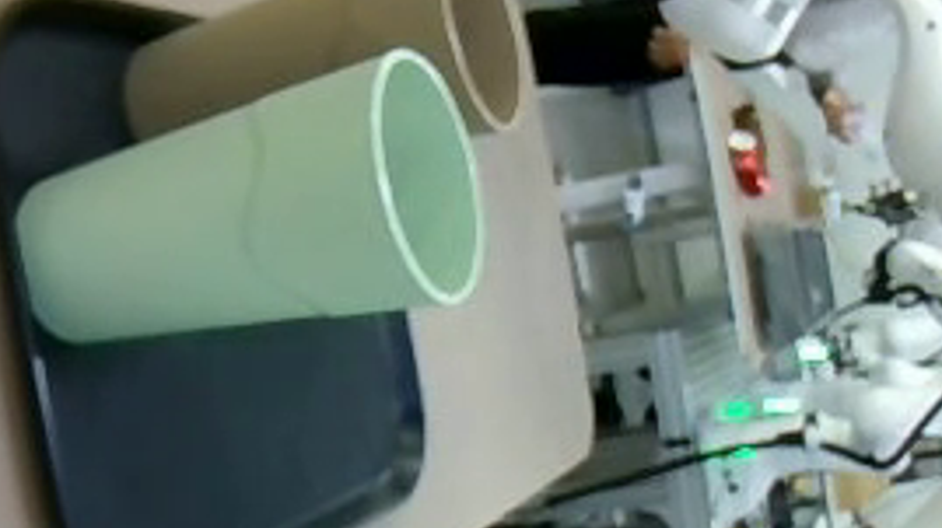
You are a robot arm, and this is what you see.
what depth is the mint cup at column 323, row 197 at
In cm, please. Answer: 39.2 centimeters
Width across the mint cup at column 323, row 197, please. In cm, please. Answer: 7.3 centimeters
Report the longest visible dimension of the mint cup at column 323, row 197. In cm, please. Answer: 16.8 centimeters
